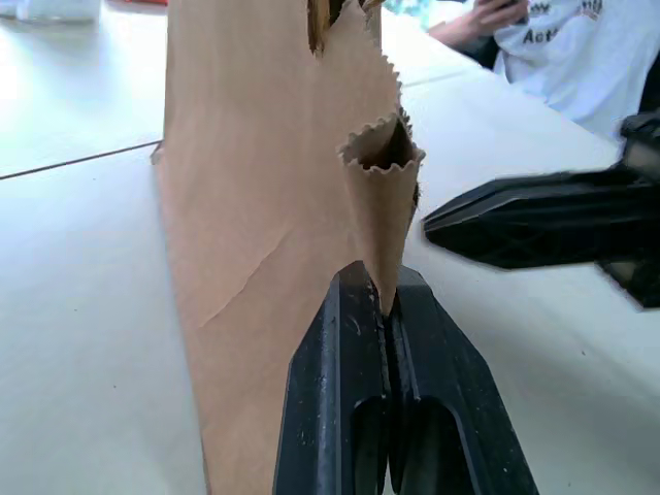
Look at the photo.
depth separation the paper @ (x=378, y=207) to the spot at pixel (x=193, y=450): 89 mm
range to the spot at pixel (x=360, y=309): 68 mm
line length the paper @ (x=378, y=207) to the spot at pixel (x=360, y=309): 18 mm
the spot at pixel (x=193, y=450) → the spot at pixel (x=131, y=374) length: 39 mm
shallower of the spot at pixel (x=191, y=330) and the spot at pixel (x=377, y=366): the spot at pixel (x=377, y=366)
